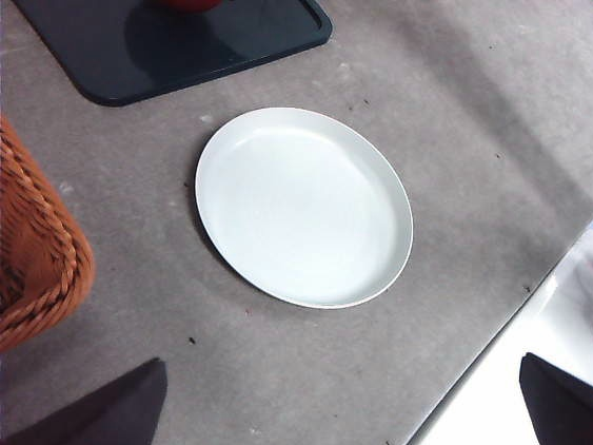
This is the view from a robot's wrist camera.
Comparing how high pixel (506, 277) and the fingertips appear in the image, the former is higher.
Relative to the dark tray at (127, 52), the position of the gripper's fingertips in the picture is lower.
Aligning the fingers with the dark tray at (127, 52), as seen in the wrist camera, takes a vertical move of 88 mm up.
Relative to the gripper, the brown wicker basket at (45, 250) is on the left.
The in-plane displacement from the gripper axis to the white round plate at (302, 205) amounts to 37 mm left and 32 mm down.
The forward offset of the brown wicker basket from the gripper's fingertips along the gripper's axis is 142 mm.
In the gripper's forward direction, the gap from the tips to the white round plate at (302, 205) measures 289 mm.
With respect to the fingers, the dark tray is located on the left.
